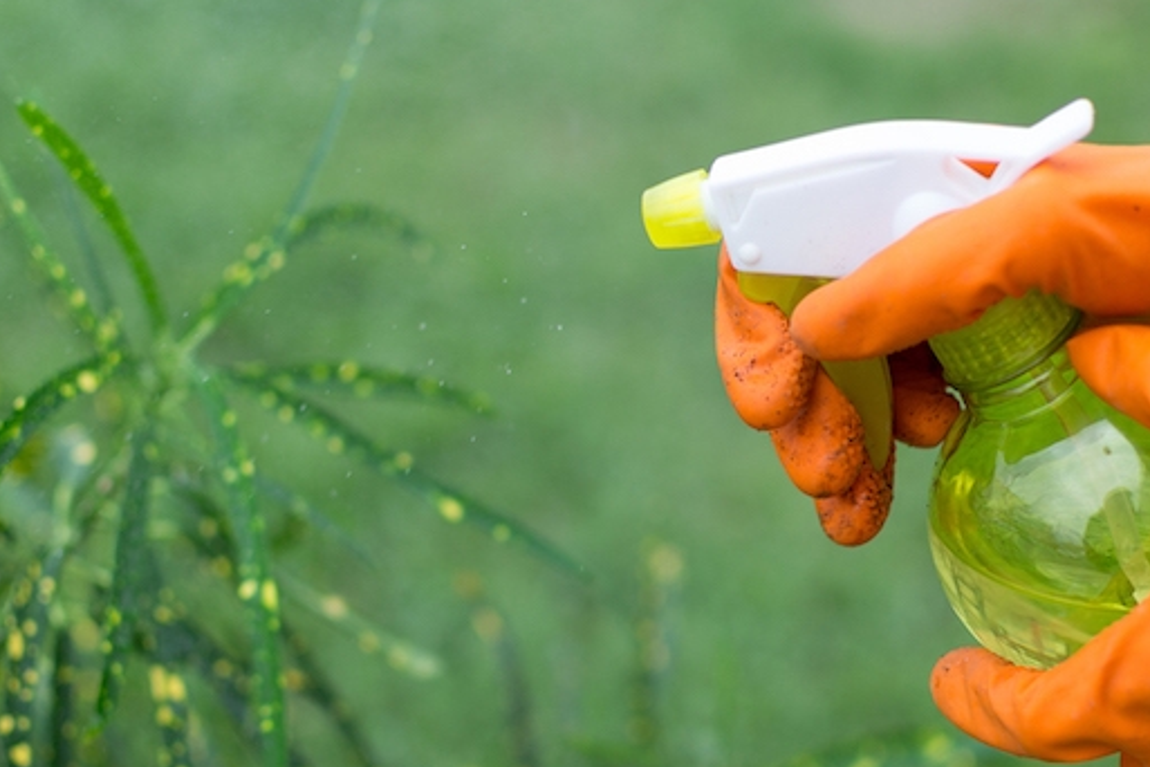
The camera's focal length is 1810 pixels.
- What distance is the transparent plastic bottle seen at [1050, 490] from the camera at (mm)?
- 403 millimeters
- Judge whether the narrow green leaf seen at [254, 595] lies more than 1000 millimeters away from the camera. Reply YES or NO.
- NO
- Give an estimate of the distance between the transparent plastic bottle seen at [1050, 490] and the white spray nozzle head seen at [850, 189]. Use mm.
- 80 millimeters
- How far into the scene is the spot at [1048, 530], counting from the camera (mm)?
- 404 millimeters
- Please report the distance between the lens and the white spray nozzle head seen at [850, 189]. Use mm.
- 395 millimeters
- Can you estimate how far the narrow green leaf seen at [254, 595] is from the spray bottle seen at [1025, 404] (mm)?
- 204 millimeters
